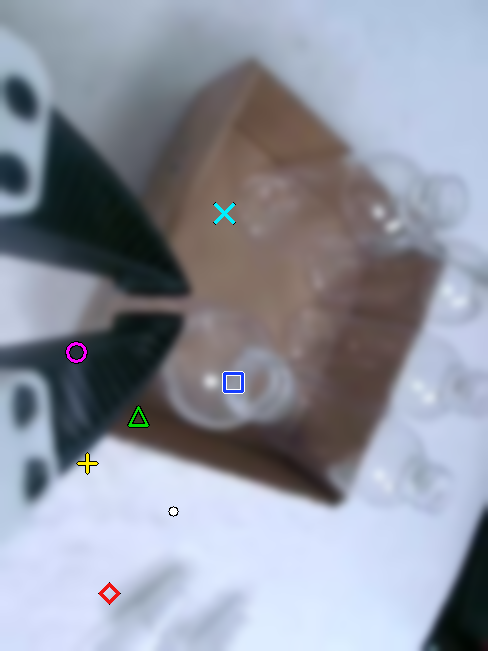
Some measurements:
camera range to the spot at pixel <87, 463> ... 23.1 centimeters
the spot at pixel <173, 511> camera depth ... 25.9 centimeters
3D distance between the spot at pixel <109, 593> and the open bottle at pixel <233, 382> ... 17.8 centimeters
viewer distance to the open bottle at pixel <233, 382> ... 13.8 centimeters
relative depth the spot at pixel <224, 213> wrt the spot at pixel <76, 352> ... 15.7 centimeters
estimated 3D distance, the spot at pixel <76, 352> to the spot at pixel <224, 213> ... 17.3 centimeters
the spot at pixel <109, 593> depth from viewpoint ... 24.6 centimeters
